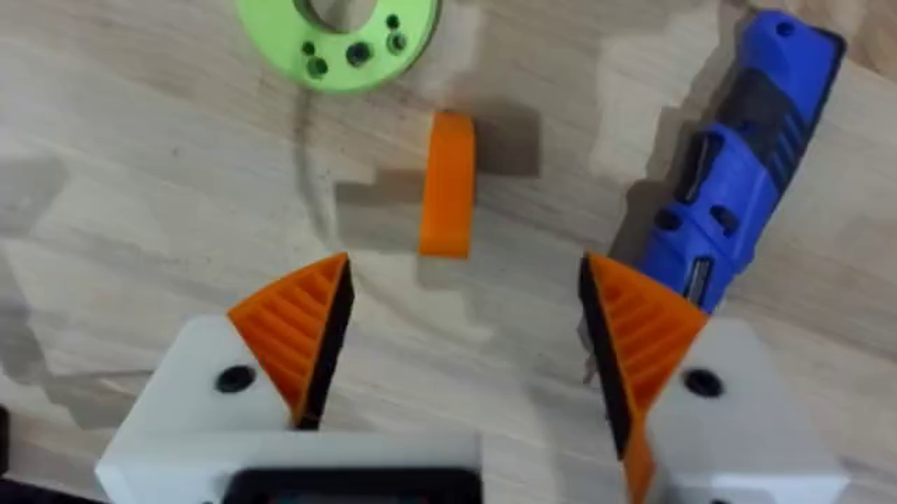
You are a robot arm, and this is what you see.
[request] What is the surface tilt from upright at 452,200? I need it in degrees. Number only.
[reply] 44
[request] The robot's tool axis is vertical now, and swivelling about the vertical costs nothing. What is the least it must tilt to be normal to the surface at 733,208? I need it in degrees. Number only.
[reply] 9
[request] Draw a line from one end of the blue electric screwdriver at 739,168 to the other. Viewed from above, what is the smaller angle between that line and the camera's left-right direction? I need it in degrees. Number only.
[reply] 73
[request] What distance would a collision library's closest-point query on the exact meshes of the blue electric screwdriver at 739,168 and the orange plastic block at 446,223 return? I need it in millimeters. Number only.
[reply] 100
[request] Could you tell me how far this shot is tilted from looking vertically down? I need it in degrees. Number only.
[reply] 25
